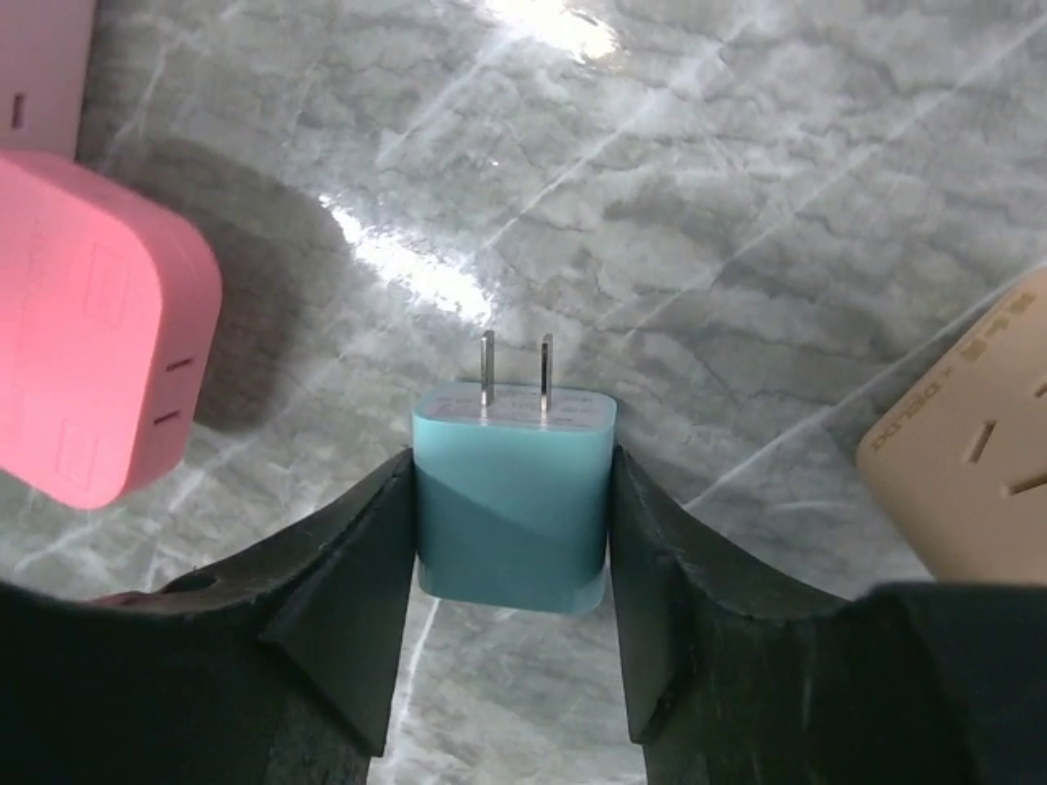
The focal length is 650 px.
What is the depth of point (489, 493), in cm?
12.9
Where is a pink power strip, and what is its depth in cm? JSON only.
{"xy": [110, 282], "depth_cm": 11.8}
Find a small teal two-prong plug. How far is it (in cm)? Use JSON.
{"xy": [511, 457], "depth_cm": 12.7}
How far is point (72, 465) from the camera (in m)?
0.132
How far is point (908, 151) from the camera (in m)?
0.125
